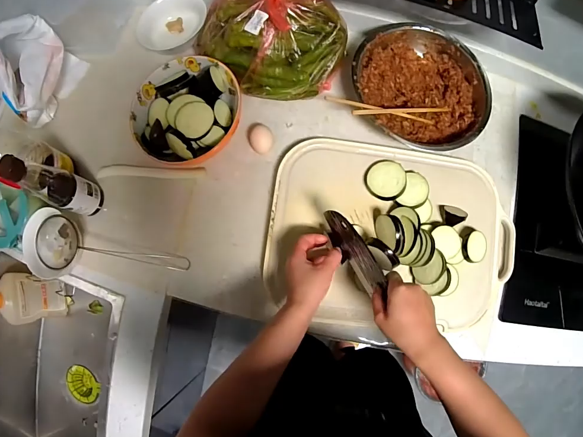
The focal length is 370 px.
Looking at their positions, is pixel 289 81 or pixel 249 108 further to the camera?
pixel 249 108

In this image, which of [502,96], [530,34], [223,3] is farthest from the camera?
[502,96]

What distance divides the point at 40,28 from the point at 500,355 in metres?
1.159

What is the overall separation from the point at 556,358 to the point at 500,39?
0.668 meters

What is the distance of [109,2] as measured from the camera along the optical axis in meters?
0.635

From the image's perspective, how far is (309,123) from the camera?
0.667m

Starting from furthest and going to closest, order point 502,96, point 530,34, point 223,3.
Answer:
point 502,96 > point 223,3 > point 530,34

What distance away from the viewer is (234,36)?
0.551m

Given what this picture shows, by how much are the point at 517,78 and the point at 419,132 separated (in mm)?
317

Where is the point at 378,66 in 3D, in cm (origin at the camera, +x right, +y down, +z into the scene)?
(16.3, -28.7, 63.6)

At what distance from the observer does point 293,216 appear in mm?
624

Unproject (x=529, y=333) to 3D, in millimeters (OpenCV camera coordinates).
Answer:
(469, 235, 588)

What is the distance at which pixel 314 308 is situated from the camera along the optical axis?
0.494m

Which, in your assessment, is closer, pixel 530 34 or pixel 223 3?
pixel 530 34

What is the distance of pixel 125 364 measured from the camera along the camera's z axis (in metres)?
0.615

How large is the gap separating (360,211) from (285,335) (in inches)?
10.13

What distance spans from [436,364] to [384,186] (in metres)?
0.311

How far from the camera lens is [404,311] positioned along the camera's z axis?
417 mm

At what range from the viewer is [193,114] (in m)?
0.569

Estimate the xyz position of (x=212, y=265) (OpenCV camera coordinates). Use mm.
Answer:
(-139, 84, 632)

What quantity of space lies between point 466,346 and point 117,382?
66.1cm

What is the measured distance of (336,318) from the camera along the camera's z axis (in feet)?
1.999
